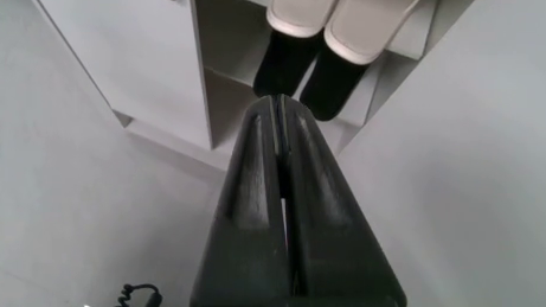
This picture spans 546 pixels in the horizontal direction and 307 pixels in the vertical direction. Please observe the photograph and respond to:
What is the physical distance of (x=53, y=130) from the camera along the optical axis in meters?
1.038

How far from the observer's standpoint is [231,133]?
0.915 meters

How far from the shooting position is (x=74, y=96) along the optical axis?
1.077 m

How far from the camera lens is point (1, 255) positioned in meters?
0.931

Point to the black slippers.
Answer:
[332, 84]

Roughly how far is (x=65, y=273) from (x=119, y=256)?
13.3 cm

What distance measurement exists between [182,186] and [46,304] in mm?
421

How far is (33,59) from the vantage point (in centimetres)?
110.6

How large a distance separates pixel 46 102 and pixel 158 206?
18.07 inches

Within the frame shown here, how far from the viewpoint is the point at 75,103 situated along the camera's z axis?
1070mm

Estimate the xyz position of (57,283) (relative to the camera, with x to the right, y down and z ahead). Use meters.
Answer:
(-0.524, 0.316, 0.922)

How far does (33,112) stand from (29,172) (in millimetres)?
182

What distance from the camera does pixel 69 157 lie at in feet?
3.334

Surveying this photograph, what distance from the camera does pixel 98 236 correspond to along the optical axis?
958 mm

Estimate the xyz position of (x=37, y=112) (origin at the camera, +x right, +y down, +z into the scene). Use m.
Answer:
(-0.672, -0.117, 1.053)
